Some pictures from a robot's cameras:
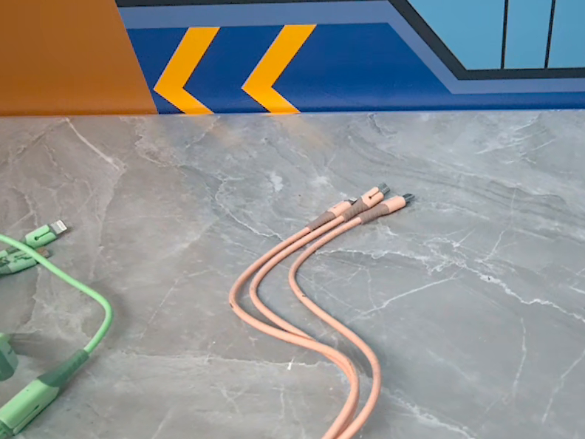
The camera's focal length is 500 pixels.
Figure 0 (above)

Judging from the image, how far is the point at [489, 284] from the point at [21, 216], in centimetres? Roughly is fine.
31 cm.
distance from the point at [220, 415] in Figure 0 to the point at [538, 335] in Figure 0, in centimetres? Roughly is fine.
15 cm.
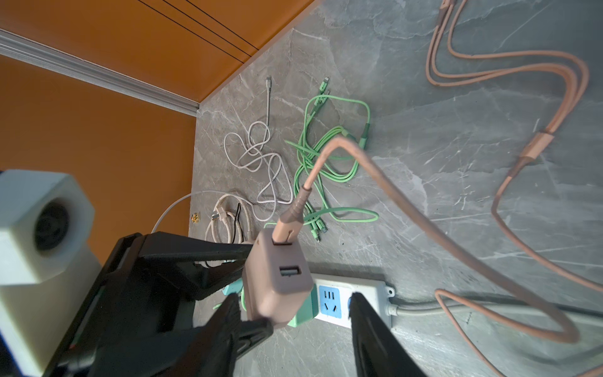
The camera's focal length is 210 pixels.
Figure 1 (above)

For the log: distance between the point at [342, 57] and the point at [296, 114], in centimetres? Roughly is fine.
12 cm.
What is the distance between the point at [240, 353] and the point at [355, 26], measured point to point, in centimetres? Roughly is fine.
41 cm.
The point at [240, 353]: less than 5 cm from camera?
No.
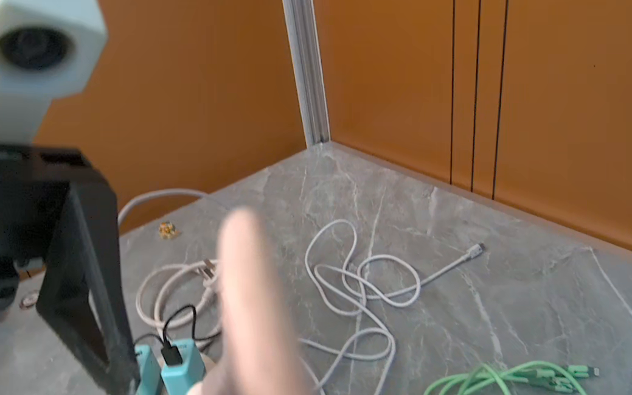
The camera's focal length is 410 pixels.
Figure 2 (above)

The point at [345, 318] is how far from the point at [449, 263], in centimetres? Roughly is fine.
15 cm.
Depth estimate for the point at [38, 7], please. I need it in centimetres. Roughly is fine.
9 cm.
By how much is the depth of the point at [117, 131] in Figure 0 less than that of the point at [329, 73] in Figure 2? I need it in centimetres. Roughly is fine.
39 cm.
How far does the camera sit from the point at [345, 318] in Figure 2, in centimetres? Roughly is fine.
46 cm.
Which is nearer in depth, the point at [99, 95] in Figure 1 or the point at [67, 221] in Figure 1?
The point at [67, 221] in Figure 1.
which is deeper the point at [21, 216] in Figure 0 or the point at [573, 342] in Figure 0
The point at [21, 216] in Figure 0.
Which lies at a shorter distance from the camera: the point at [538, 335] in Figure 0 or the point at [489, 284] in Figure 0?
The point at [538, 335] in Figure 0.
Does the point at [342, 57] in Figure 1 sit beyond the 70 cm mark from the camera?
No.
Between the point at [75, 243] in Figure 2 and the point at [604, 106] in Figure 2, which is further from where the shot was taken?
The point at [604, 106] in Figure 2.
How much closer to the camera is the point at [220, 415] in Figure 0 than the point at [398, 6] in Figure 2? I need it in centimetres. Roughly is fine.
44 cm.
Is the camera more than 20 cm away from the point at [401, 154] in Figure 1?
Yes.
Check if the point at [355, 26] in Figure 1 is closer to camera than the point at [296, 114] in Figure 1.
Yes.
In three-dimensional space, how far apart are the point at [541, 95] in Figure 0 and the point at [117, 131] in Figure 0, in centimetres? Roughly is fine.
36 cm.
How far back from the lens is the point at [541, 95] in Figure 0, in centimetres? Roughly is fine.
42 cm.
